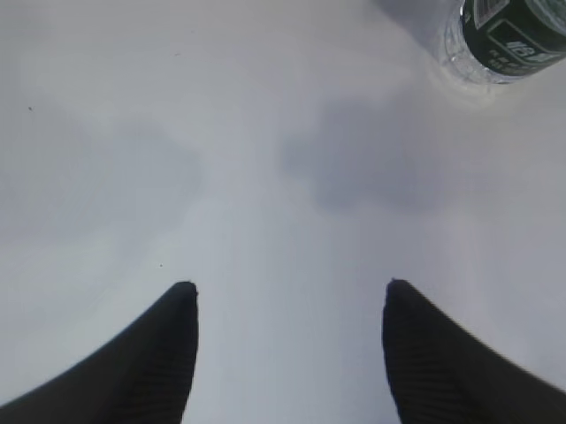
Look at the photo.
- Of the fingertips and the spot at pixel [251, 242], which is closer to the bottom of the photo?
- The fingertips are closer to the bottom edge than the spot at pixel [251, 242].
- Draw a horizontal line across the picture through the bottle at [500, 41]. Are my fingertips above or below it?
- In the picture, the fingertips are below the bottle at [500, 41].
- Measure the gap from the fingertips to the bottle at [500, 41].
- Estimated at 175 millimeters.
